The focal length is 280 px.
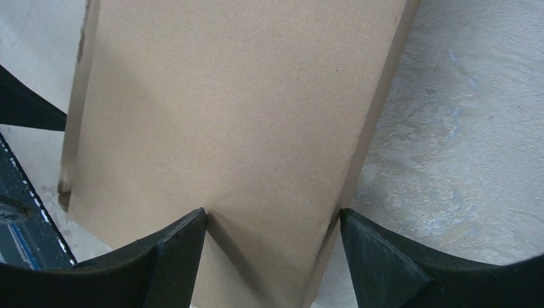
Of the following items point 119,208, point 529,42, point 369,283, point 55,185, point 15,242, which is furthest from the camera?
point 15,242

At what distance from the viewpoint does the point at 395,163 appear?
0.558 feet

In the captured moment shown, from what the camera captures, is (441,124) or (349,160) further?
(441,124)

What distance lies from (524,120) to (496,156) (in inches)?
0.87

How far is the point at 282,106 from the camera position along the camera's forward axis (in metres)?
0.130

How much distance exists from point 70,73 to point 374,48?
327 mm

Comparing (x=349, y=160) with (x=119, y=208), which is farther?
(x=119, y=208)

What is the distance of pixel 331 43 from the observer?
12.0 centimetres

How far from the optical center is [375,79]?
0.116 m

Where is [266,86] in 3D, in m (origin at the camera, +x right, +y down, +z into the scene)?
(-0.005, -0.034, 0.133)

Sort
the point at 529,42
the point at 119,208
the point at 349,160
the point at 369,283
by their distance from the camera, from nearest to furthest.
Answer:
the point at 369,283, the point at 349,160, the point at 529,42, the point at 119,208

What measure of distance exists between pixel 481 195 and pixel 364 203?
0.207ft

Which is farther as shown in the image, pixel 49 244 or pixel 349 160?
pixel 49 244

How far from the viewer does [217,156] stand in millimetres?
146

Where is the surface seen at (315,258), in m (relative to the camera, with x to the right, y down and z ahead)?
(0.018, 0.047, 0.129)

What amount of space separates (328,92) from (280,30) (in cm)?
3.8

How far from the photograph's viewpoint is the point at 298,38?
0.413 feet

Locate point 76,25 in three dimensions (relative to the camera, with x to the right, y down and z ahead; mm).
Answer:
(-214, -139, 293)

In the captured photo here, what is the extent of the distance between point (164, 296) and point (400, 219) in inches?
5.44

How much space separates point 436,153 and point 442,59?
2.10 inches

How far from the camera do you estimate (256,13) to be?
135mm

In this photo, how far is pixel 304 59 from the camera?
0.125m

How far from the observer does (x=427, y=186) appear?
0.536ft
